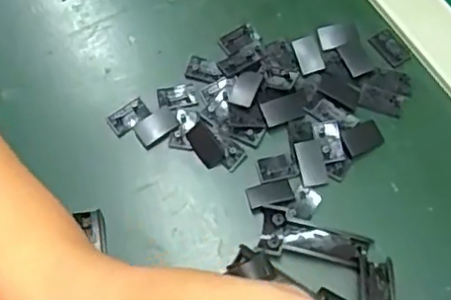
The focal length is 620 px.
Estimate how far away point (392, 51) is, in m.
0.398
